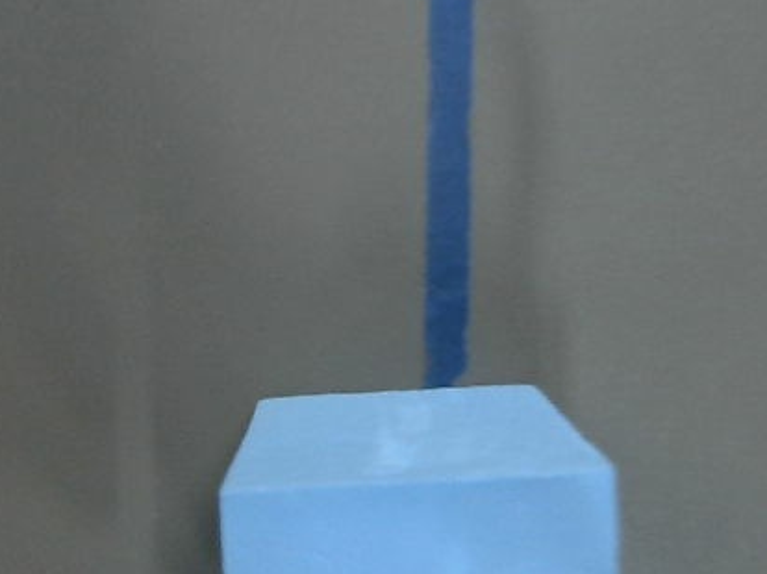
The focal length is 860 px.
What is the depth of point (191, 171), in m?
0.188
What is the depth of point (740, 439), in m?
0.192
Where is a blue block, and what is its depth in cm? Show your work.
Pixel: (456, 502)
Opposite edges: (221, 503), (616, 503)
Size in the image = 616 − 221 = 395 px
True size ≈ 6.0 cm
Depth = focal length × true size / size in the image = 860 × 6.0 / 395 = 13.1 cm
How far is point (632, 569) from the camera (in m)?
0.191
